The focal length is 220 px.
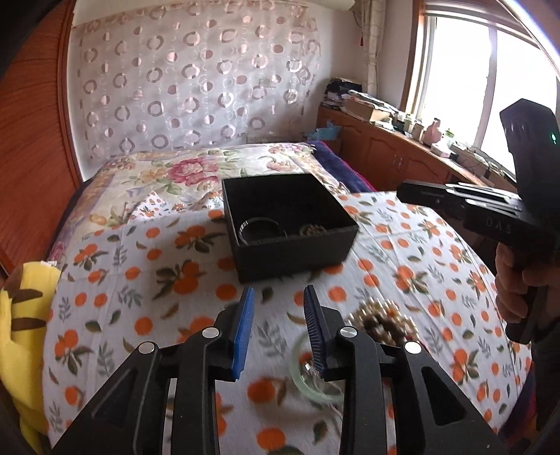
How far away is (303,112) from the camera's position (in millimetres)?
1919

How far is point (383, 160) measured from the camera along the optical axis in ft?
4.68

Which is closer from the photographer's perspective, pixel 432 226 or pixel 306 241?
pixel 306 241

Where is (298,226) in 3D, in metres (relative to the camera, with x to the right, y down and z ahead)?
(0.025, -0.015, 0.286)

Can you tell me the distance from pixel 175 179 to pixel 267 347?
0.96 m

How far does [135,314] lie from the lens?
0.560 ft

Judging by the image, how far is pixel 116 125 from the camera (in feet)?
4.27

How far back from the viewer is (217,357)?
2.66 inches

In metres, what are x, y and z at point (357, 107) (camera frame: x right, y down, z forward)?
(0.666, -1.121, 1.525)

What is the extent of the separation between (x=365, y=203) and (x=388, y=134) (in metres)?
1.34

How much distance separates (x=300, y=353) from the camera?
0.17 meters

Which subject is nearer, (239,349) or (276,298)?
(239,349)

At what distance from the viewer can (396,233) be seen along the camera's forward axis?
12.14 inches

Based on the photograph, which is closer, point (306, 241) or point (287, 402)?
point (287, 402)

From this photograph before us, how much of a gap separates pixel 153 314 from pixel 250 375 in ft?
0.36

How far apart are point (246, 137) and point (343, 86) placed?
3.596 ft

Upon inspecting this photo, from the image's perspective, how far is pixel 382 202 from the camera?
378 mm

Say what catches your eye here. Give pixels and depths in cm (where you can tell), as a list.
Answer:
- dark bangle (259, 229)
- coiled bead strand (312, 230)
- green glass bangle (310, 380)
- black open box (291, 228): 28.4 cm
- pale bead bracelet (382, 320)
- wooden cabinet (403, 158): 125.3 cm
